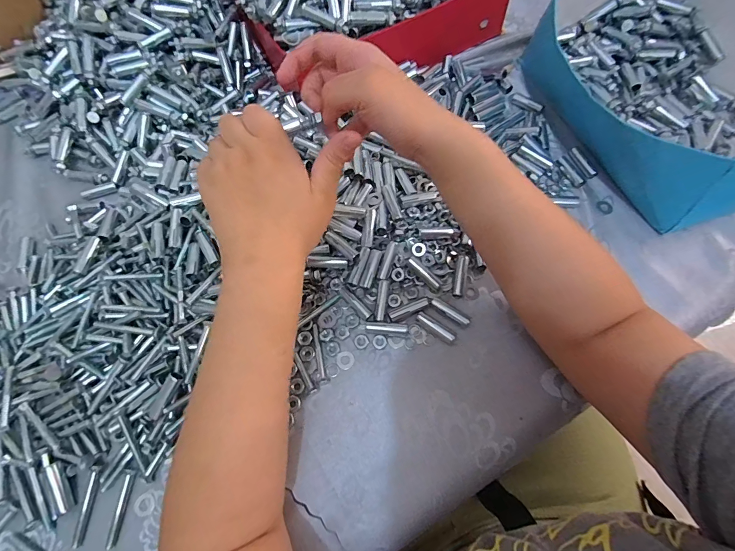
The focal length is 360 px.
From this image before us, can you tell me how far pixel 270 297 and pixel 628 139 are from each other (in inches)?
13.62

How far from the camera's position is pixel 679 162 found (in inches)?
12.24

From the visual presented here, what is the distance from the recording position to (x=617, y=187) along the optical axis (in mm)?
397

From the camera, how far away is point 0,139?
0.46 m

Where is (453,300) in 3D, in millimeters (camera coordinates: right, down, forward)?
(83, 24, 351)

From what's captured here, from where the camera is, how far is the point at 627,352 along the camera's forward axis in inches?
9.78

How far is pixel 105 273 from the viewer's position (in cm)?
35.0

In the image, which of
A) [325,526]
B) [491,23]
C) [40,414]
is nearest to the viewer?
[325,526]

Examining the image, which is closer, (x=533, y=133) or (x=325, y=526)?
(x=325, y=526)

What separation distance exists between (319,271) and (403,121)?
167mm

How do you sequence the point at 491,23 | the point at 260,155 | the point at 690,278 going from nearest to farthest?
the point at 260,155
the point at 690,278
the point at 491,23

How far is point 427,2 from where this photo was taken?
42.9cm

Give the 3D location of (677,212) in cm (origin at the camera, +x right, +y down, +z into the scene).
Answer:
(29.3, -5.9, 34.5)

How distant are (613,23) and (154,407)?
673mm

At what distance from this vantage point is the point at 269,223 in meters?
0.23

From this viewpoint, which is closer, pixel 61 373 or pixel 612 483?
pixel 61 373

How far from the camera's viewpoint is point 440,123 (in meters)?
0.24

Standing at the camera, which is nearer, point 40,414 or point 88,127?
point 40,414

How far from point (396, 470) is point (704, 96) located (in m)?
0.53

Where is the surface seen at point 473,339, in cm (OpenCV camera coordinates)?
(9.8, 5.9, 33.7)

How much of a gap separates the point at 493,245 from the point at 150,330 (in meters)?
0.30

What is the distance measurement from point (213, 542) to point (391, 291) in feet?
0.75

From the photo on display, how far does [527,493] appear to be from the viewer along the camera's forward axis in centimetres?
44.0
